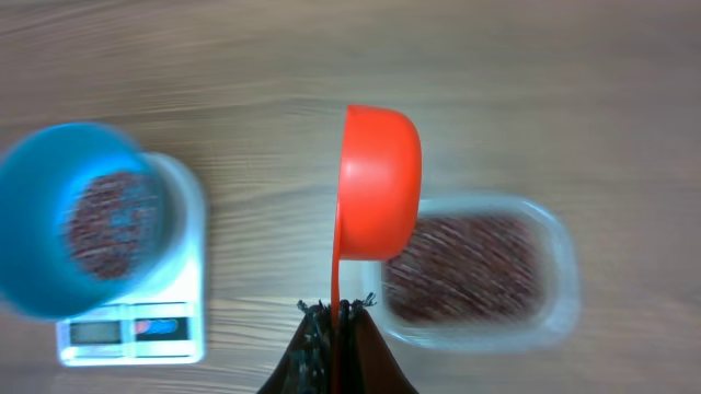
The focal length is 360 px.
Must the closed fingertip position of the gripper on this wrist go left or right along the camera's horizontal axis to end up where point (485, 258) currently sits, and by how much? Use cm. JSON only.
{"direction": "right", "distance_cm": 12.2}

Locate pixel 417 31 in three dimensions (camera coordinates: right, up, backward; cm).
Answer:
(7.9, 18.5, -39.8)

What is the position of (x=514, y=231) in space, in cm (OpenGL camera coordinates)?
(14.7, -3.2, -31.3)

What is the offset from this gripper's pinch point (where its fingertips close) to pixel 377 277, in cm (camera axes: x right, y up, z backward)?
(2.6, -3.6, -21.2)

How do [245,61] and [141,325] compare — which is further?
[245,61]

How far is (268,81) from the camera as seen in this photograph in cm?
41.0

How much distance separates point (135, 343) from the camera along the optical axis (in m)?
0.362

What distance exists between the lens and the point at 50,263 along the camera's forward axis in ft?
1.123

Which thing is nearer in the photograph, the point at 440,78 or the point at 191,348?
the point at 191,348

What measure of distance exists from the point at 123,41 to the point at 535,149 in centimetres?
50.3

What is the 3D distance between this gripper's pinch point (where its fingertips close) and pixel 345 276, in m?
0.272

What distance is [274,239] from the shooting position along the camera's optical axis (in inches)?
14.93

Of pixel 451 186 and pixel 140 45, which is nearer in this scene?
pixel 451 186

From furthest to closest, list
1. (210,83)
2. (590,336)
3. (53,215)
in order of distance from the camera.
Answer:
(210,83) > (53,215) > (590,336)

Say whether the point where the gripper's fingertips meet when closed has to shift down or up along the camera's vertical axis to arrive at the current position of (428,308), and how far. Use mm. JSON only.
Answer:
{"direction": "down", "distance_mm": 62}

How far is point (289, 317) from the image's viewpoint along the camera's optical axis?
14.35 inches

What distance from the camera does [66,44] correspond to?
452 millimetres

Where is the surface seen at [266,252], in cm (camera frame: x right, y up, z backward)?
(-8.6, -6.0, -37.8)

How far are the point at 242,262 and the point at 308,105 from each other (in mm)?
186

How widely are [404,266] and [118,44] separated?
44.2cm

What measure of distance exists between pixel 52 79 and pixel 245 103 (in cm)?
26.4

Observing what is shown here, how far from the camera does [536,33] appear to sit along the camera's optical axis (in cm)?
38.3

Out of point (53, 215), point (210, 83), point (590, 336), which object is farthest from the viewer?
point (210, 83)

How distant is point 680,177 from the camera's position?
34.3 centimetres

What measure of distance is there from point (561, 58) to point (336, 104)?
0.244 meters

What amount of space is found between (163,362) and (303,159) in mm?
254

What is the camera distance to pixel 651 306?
0.328 meters
